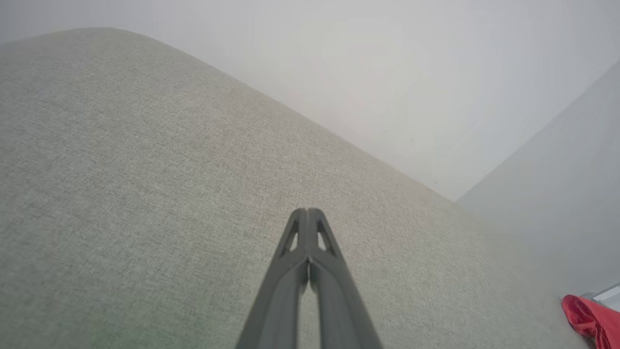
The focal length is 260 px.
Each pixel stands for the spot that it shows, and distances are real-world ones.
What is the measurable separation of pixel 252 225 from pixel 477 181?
748mm

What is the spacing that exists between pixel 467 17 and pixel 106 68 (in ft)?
2.067

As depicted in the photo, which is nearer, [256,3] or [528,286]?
[528,286]

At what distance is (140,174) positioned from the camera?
0.678ft

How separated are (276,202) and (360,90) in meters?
0.456

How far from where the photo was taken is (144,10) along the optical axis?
21.38 inches

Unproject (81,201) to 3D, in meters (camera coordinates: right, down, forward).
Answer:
(-0.153, 0.018, 0.171)

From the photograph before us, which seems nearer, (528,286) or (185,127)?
(185,127)

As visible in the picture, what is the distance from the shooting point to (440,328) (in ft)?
0.808

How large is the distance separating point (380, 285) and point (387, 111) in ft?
1.618

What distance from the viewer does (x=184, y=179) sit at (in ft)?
0.731

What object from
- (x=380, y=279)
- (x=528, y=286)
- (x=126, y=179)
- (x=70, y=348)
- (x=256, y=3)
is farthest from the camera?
(x=256, y=3)

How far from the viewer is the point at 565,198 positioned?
0.762 m

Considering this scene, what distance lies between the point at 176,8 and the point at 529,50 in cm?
76.0

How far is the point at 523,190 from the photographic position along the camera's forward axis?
0.756 metres

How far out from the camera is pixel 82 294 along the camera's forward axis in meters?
0.140

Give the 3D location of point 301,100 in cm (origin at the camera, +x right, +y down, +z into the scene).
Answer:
(-2.0, -18.3, 63.8)

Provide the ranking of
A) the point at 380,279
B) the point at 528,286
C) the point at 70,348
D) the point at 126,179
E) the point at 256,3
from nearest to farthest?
the point at 70,348, the point at 126,179, the point at 380,279, the point at 528,286, the point at 256,3

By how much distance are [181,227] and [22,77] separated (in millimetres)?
218

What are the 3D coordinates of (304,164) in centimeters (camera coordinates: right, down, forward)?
(-0.7, -1.4, 32.5)

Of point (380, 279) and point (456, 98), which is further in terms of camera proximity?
point (456, 98)

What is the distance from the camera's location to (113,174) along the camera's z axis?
196 millimetres

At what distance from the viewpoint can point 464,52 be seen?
554mm
